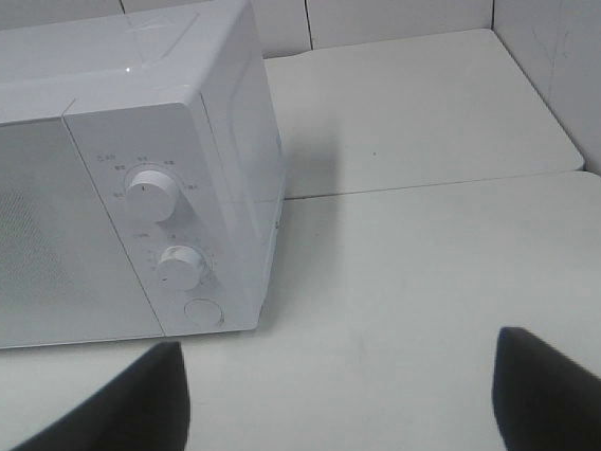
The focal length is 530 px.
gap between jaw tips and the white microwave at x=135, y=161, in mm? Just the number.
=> 323
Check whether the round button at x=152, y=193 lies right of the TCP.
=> No
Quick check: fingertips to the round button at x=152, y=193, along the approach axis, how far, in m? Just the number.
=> 0.281
